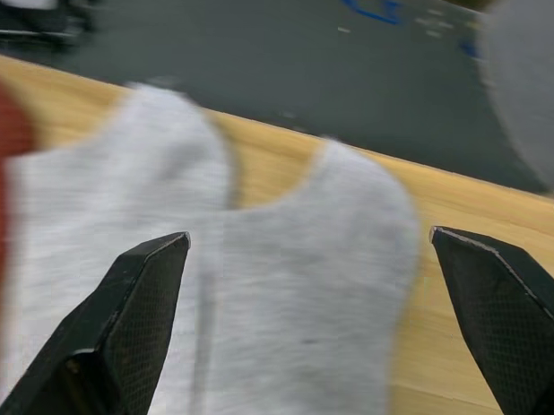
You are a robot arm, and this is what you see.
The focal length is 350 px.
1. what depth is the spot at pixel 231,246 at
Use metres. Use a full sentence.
The spot at pixel 231,246 has a depth from the camera of 0.159 m.
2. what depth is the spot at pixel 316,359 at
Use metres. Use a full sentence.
The spot at pixel 316,359 has a depth from the camera of 0.155 m.
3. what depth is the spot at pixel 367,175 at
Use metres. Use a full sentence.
The spot at pixel 367,175 has a depth from the camera of 0.167 m.
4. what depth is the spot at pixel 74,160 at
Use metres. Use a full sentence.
The spot at pixel 74,160 has a depth from the camera of 0.160 m.
